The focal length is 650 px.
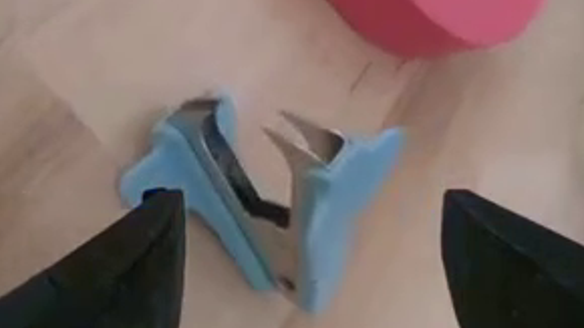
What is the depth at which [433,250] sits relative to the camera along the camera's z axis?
0.21 metres

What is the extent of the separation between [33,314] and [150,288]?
0.065ft

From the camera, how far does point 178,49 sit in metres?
0.15

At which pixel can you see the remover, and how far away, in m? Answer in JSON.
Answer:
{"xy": [325, 222], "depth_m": 0.120}

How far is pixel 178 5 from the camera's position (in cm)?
15.2

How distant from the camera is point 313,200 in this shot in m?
0.12

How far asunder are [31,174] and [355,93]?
0.10 metres

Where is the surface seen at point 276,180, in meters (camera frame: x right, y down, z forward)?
(-0.004, 0.004, 0.170)

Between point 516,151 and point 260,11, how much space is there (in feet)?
0.43

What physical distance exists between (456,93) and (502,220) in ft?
0.47

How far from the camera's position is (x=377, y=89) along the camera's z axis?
0.20 m

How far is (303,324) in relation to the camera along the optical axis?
174 millimetres

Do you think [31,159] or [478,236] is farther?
[31,159]

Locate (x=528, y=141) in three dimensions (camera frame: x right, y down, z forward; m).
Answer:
(0.093, -0.009, 0.261)

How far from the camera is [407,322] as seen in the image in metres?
0.20

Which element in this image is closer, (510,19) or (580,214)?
(510,19)

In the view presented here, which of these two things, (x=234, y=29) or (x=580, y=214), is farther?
(x=580, y=214)

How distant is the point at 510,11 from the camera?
207 mm
